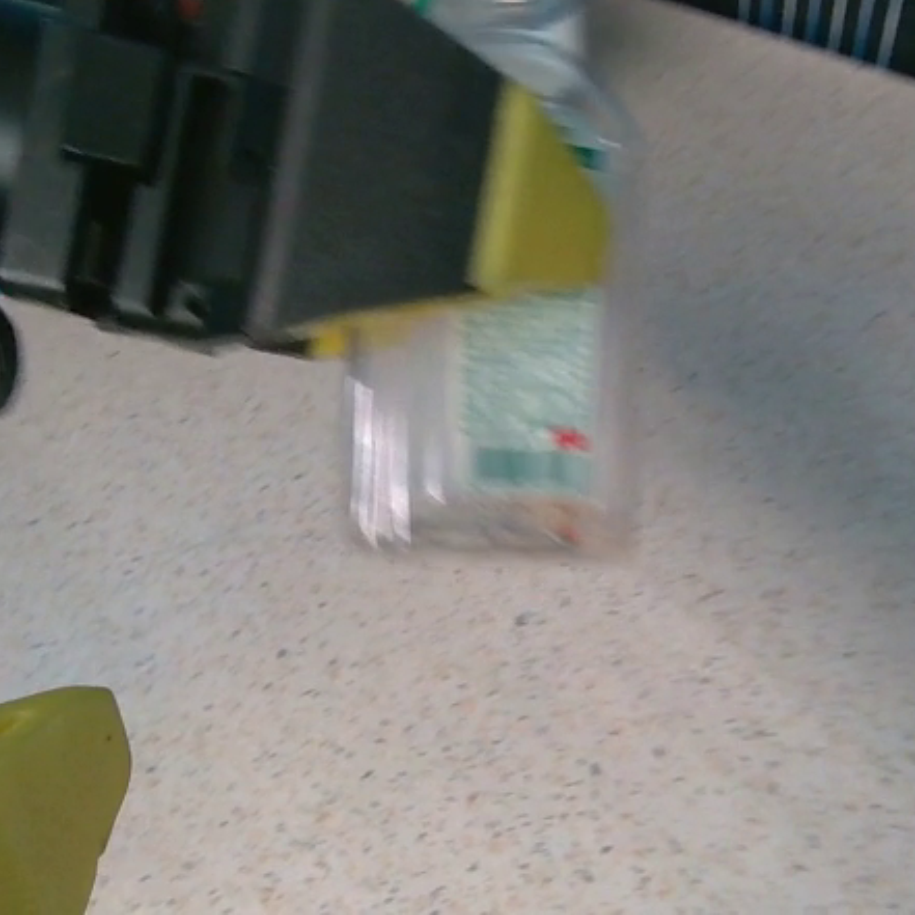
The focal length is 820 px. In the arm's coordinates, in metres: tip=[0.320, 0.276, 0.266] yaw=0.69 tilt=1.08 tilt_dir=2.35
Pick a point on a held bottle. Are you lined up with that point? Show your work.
Held bottle: pixel (501, 407)
Spot straight below the gripper: (643, 911)
Offset right in the image ≈ -0.009 m
Offset up in the image ≈ 0.068 m
Image right, in the arm's axes = (cos(yaw), sin(yaw)) = (cos(0.69), sin(0.69)) = (0.771, 0.637)
Image up, in the arm's axes = (-sin(yaw), cos(yaw)) = (-0.637, 0.771)
Move = offset right × image right + offset up × image up = -0.009 × (0.771, 0.637) + 0.068 × (-0.637, 0.771) = (-0.050, 0.047) m
New position = tip + move = (0.320, 0.276) + (-0.050, 0.047) = (0.270, 0.323) m
Distance to move = √((-0.050)² + 0.047²) = 0.069 m
Lined up (within 0.02 m)? 0.069 ≥ 0.02, so no
